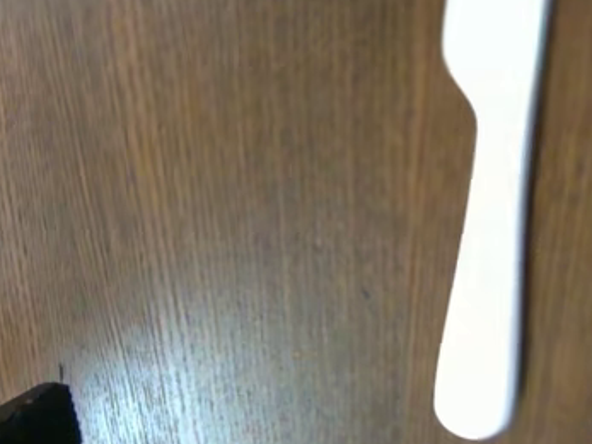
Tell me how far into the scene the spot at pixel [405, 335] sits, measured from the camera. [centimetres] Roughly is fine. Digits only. 16
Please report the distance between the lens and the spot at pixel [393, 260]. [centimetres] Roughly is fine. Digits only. 15
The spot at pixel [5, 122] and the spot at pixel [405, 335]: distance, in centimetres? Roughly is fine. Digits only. 13
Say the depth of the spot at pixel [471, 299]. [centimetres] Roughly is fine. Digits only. 15
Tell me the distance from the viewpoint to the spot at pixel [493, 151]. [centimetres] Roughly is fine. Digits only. 14
